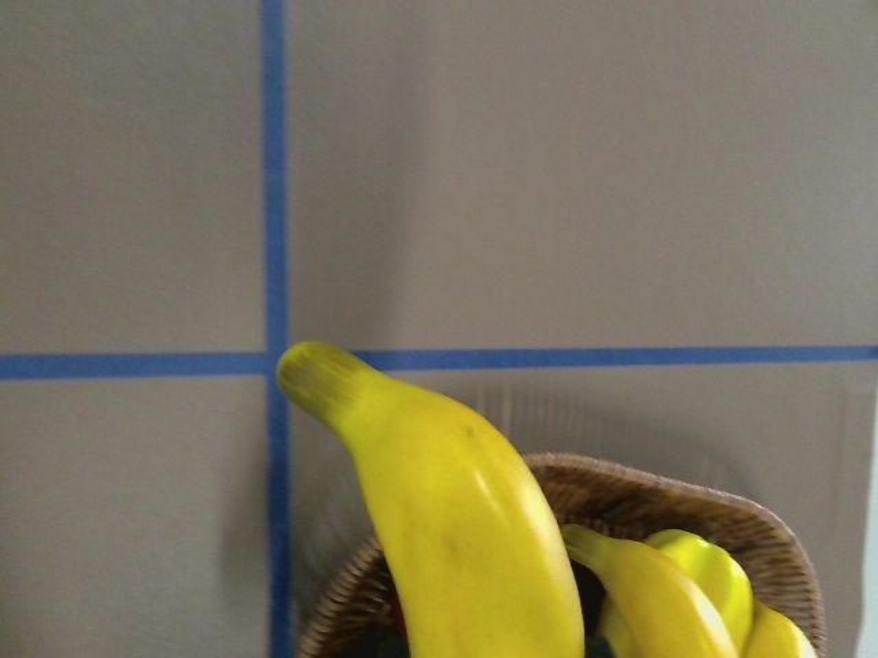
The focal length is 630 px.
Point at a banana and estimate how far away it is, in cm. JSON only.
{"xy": [468, 531], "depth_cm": 12.9}
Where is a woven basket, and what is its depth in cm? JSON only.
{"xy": [623, 501], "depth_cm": 31.8}
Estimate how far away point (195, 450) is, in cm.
27.4
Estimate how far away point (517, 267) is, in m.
0.313
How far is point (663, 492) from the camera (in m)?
0.312
